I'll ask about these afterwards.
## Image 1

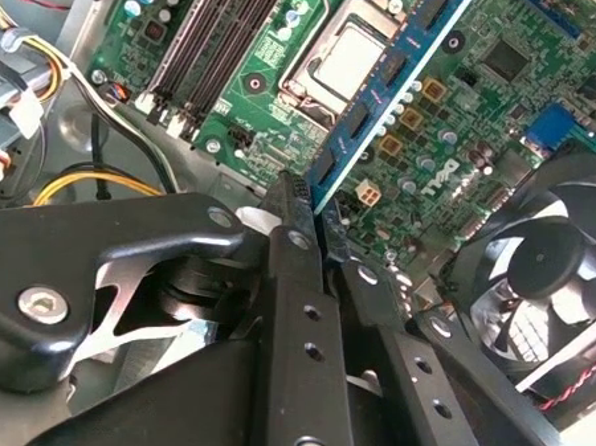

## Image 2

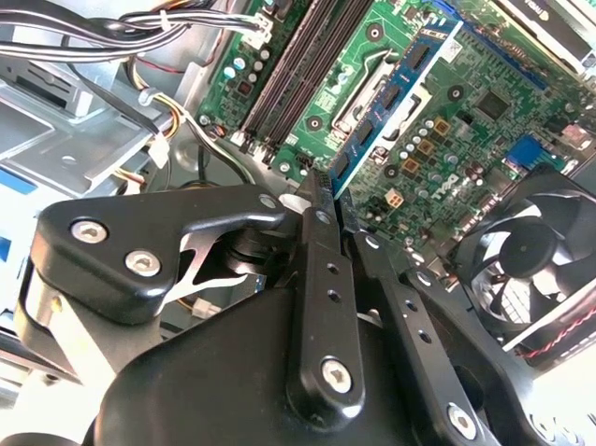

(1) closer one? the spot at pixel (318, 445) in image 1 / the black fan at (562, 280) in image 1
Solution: the spot at pixel (318, 445) in image 1
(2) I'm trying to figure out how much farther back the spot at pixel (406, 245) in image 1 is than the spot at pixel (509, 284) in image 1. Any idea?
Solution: 9.3 cm
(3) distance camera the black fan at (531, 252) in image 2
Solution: 21.8 cm
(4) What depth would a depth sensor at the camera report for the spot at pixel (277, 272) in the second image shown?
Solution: 12.0 cm
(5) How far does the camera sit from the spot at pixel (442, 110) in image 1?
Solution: 29.8 cm
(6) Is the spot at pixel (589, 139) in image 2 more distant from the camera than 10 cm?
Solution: yes
